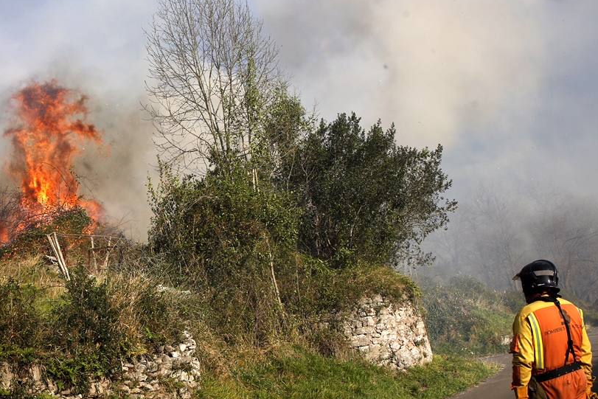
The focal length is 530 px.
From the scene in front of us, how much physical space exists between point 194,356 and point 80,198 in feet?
24.1

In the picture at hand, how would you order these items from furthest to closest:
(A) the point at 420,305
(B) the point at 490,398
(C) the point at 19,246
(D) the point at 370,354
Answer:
(A) the point at 420,305, (D) the point at 370,354, (B) the point at 490,398, (C) the point at 19,246

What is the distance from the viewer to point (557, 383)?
511cm

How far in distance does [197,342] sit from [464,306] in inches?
1178

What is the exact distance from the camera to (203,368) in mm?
9594

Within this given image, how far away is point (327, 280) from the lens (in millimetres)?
16282

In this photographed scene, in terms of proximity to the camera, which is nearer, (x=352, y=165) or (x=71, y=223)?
(x=71, y=223)

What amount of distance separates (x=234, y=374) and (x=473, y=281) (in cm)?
3863

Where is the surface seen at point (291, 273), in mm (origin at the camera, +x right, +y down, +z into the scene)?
(-246, 2236, 15811)

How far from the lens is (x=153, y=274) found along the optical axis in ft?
37.0

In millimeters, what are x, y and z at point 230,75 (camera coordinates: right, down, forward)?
(-2280, -4022, 17475)

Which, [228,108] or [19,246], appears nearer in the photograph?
[19,246]

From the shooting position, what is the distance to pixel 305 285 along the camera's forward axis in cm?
1581

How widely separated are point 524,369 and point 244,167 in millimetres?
12070

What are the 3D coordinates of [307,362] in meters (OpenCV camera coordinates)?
(0.18, 3.90, 12.55)

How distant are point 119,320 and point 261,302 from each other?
651cm

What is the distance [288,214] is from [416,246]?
924 centimetres

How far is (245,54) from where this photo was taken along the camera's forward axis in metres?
17.7

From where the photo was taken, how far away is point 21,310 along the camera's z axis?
618cm

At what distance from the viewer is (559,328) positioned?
5270mm

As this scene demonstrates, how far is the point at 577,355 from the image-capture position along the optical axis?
208 inches

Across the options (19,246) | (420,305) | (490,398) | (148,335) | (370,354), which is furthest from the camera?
(420,305)

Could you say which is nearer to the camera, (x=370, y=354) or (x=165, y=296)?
(x=165, y=296)
